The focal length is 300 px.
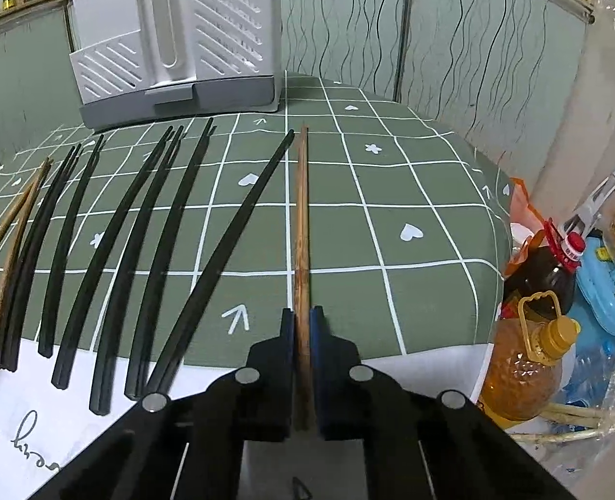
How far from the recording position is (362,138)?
247 millimetres

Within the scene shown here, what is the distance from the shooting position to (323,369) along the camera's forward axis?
0.282 feet

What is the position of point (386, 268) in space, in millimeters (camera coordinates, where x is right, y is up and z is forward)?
(41, -9, 151)

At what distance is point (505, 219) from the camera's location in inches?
9.21

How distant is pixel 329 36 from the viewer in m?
0.490

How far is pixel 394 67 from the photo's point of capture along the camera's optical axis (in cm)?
51.0

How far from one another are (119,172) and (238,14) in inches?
6.97

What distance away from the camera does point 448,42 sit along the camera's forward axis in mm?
429

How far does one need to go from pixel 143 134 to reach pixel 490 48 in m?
0.629

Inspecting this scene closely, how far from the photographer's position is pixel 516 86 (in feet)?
1.472

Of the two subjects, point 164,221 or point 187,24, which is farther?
point 187,24

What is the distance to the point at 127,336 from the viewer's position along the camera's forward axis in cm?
11.7

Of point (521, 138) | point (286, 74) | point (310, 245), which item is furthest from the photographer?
point (521, 138)

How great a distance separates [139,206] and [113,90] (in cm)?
19.0

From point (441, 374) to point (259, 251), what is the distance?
10.9 cm

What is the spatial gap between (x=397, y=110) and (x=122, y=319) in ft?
1.079

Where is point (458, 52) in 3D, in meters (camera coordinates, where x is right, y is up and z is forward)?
(0.304, 0.391, 0.439)

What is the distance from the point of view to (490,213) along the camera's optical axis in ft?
0.616

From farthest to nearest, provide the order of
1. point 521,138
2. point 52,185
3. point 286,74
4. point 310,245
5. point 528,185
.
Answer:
point 528,185 → point 521,138 → point 286,74 → point 52,185 → point 310,245

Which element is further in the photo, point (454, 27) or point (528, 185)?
point (528, 185)

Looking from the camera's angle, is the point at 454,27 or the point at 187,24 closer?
the point at 187,24

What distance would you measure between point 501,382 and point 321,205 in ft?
1.145

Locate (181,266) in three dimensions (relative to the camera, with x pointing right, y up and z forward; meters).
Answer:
(-0.066, -0.009, 0.147)
